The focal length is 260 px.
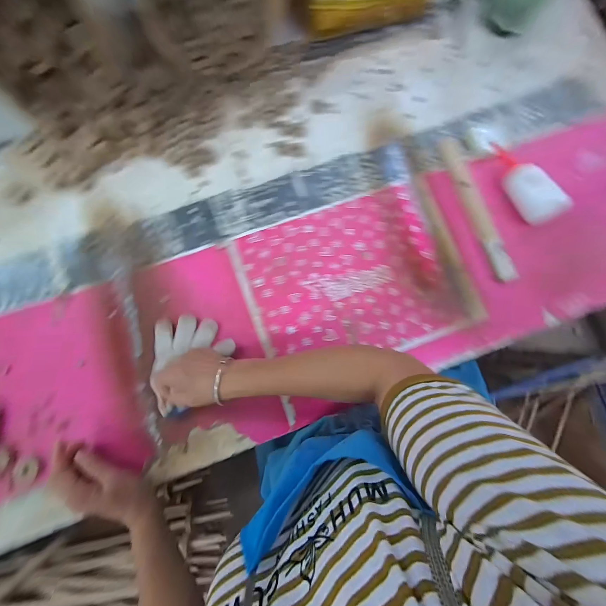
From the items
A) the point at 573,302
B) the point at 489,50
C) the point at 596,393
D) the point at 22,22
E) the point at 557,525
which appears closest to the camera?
the point at 557,525

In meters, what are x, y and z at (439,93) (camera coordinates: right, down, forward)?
(0.283, -0.435, 0.539)

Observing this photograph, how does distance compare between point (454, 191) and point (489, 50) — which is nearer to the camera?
point (454, 191)

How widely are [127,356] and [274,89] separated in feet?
1.896

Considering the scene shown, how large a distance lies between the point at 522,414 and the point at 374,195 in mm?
1010

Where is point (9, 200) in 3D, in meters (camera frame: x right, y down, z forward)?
(-0.521, -0.182, 0.462)

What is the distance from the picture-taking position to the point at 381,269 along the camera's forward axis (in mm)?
484

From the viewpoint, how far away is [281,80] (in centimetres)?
52.4

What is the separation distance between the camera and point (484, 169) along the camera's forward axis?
0.528 m

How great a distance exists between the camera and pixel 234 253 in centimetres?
47.3

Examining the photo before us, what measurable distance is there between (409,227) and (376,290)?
140 mm

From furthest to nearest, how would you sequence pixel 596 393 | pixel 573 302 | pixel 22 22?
pixel 596 393 > pixel 573 302 > pixel 22 22

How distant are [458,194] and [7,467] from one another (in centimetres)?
88.7

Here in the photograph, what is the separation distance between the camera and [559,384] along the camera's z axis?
34.15 inches

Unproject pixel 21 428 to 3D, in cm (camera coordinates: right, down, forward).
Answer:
(-44.9, 20.0, 41.5)

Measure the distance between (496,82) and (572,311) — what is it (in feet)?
1.618

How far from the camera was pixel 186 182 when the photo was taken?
0.481m

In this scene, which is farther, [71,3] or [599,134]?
[599,134]

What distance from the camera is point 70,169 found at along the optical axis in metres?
0.462

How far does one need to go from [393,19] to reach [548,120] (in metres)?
0.370

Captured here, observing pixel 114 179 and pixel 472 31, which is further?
pixel 472 31

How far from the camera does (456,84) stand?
21.49 inches

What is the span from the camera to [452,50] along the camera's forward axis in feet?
1.812
